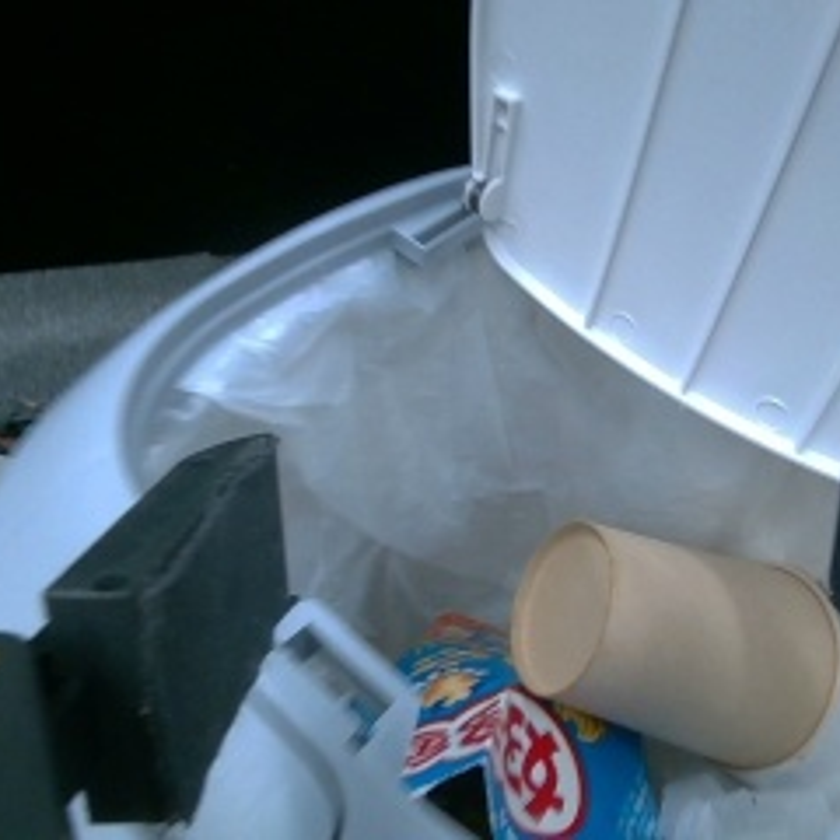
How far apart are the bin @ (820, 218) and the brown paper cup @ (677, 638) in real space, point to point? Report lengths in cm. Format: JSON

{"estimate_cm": 11.6}

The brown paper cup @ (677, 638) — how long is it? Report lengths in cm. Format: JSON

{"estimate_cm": 9.6}

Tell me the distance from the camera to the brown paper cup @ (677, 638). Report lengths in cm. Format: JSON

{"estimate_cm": 21.1}

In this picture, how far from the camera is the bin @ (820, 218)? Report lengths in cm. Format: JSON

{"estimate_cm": 16.2}

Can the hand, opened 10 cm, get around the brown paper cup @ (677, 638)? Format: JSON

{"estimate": true}

